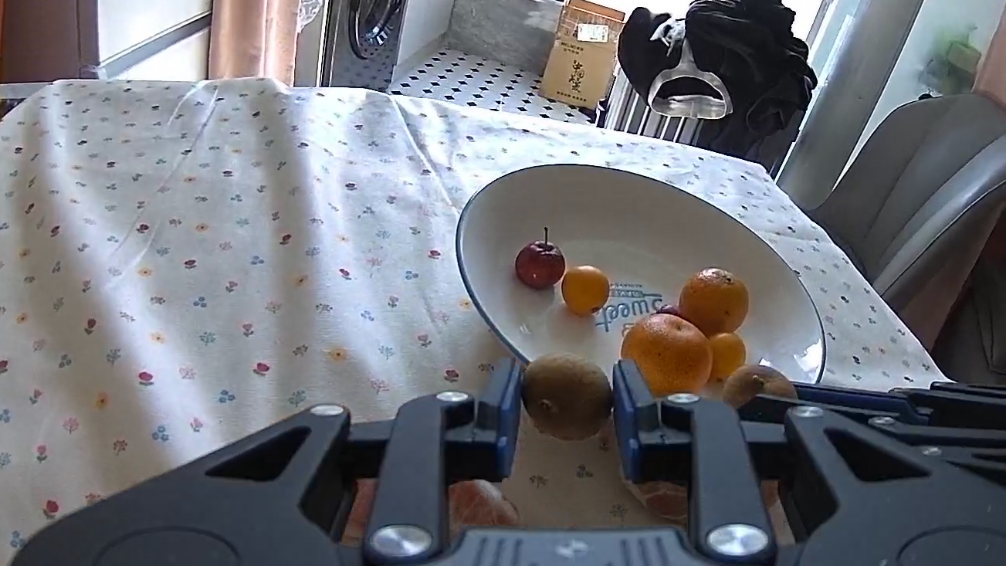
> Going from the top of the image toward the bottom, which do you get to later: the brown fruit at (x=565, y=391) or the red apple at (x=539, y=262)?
the brown fruit
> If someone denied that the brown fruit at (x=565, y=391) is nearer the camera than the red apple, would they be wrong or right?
wrong
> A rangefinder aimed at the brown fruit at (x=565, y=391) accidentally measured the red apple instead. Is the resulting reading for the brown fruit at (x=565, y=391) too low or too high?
too high
